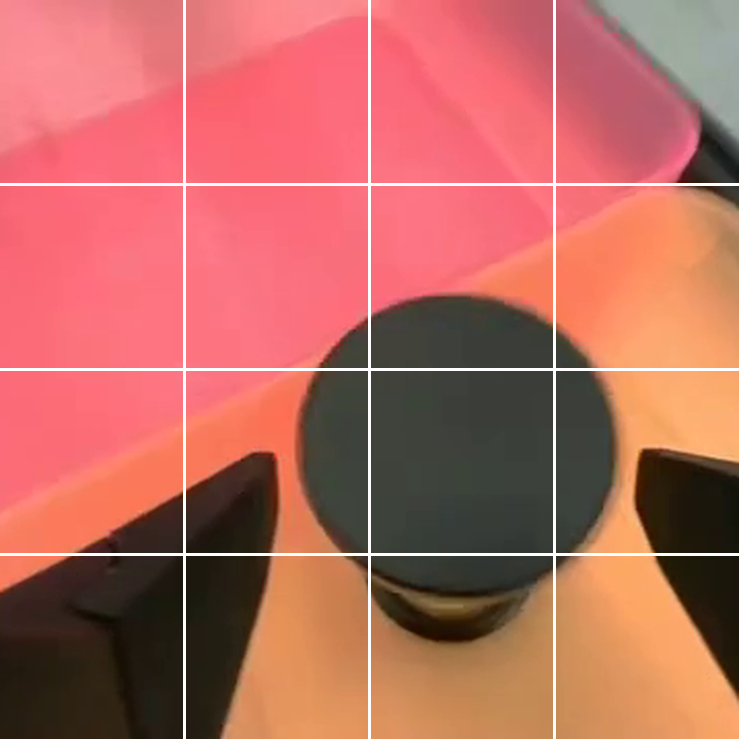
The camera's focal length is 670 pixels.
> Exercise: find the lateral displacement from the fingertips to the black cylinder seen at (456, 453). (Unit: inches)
0.1 in left
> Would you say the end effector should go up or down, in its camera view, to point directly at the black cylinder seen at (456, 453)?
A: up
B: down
A
